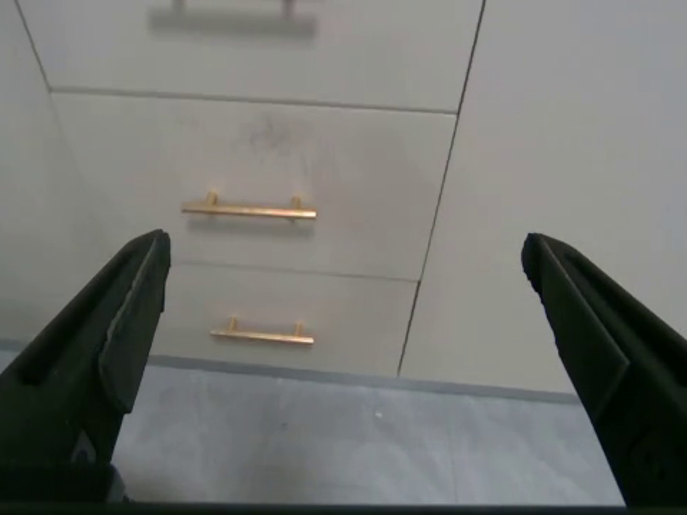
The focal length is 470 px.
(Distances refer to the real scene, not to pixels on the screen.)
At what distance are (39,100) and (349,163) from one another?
32.7cm

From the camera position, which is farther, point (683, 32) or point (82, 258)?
point (82, 258)

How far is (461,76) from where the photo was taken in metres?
0.429

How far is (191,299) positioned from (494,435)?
1.668 ft

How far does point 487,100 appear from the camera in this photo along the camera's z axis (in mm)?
444

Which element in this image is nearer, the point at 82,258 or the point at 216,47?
the point at 216,47

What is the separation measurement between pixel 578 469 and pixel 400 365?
0.974ft

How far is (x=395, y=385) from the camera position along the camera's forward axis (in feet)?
2.621

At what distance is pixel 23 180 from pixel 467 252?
1.775 feet

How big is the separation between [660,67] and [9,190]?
2.297 feet

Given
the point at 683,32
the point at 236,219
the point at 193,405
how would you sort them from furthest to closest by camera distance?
the point at 193,405 > the point at 236,219 > the point at 683,32

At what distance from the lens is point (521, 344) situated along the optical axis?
706 millimetres

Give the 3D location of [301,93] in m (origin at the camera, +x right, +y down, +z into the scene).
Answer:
(-0.040, -0.156, 0.446)

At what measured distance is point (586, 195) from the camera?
0.515 m

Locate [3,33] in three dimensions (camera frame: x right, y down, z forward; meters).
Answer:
(-0.315, -0.208, 0.415)

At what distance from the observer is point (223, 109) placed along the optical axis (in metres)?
0.460

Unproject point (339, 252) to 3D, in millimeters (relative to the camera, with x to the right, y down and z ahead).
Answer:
(-5, -7, 593)

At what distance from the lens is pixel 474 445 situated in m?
0.728

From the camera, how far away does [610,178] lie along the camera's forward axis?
0.500m

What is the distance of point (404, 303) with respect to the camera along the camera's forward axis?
654 mm

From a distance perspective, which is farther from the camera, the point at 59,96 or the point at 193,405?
the point at 193,405

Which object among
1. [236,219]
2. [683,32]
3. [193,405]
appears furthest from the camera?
[193,405]

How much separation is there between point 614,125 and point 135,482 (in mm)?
739
